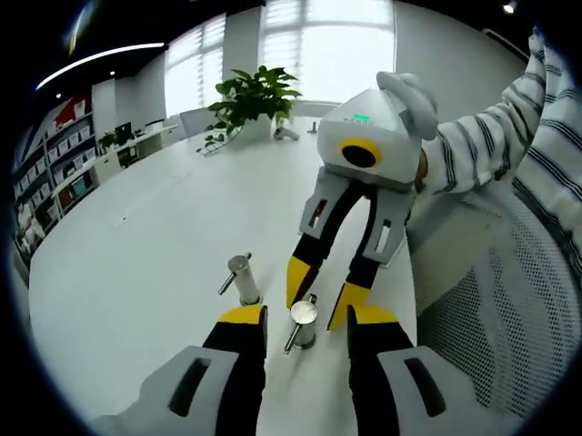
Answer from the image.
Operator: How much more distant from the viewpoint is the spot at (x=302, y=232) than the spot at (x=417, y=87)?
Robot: approx. 91 mm
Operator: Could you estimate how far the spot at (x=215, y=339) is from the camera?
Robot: approx. 66 mm
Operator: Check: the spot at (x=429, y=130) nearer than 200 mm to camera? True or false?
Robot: true
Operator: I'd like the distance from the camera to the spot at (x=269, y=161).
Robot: approx. 566 mm
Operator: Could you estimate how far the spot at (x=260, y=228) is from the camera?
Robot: approx. 304 mm
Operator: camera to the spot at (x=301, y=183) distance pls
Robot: approx. 443 mm
